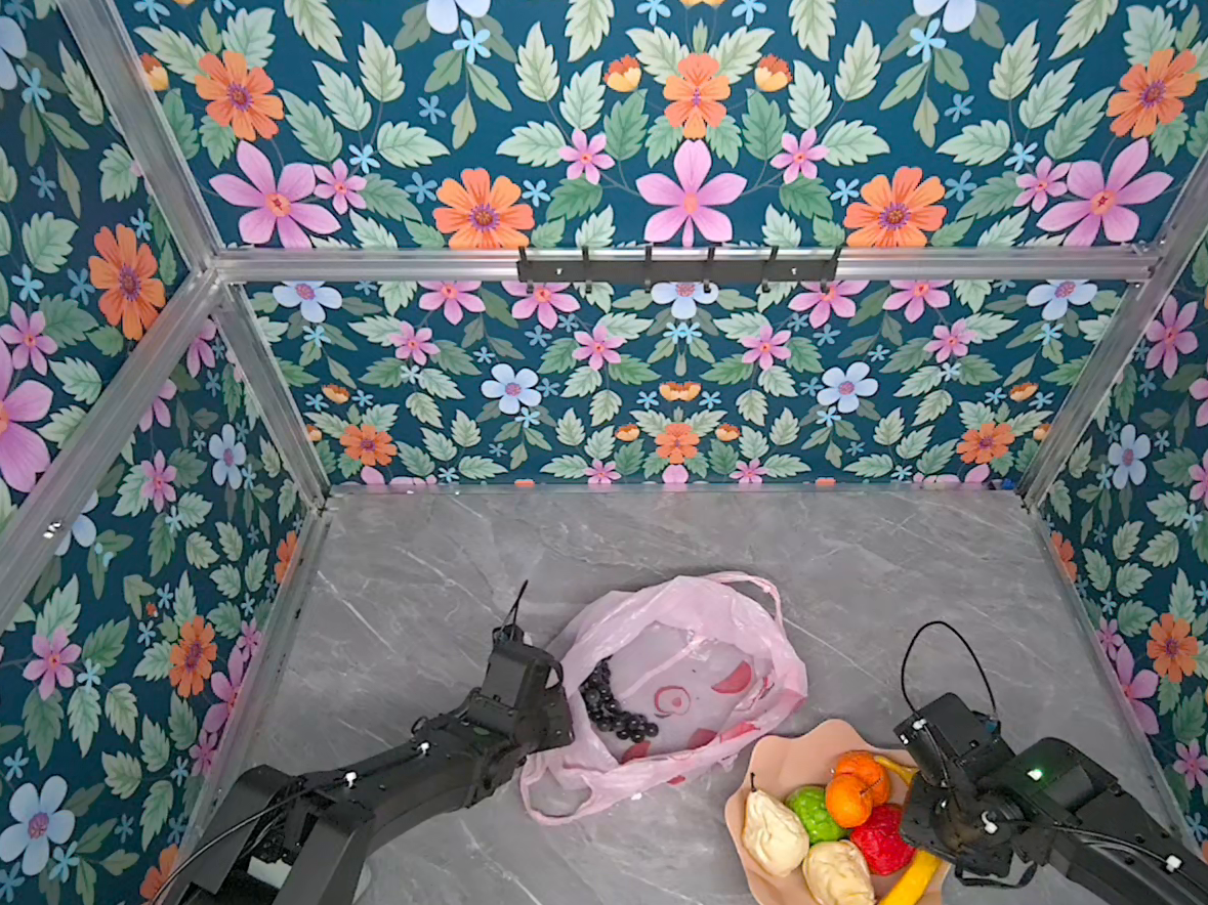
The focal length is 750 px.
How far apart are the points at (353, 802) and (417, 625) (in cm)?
59.7
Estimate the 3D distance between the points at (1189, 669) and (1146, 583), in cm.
13.4
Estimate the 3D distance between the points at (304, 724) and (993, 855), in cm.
81.4
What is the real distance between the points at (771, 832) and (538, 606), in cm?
46.2
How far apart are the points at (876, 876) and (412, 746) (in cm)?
51.7
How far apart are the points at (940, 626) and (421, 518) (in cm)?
81.4
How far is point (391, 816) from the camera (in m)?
0.546
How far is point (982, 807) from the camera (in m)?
0.573
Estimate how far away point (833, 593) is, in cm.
110.6
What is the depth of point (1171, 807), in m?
0.954
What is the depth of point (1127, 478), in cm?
104.3
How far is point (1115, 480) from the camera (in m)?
1.082
